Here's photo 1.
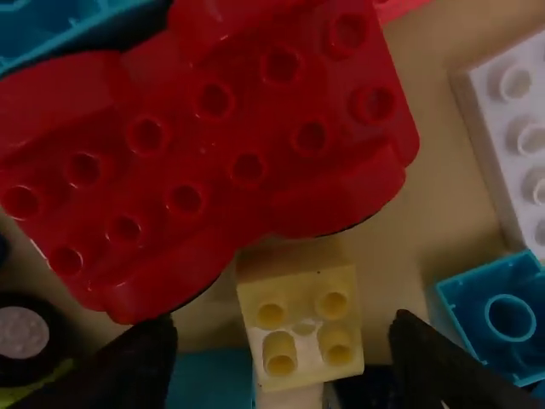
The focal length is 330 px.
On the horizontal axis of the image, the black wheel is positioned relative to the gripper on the left.
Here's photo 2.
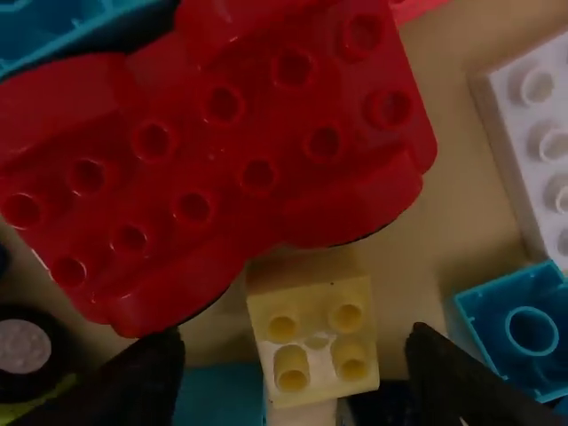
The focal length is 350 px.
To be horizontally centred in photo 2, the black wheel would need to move right.
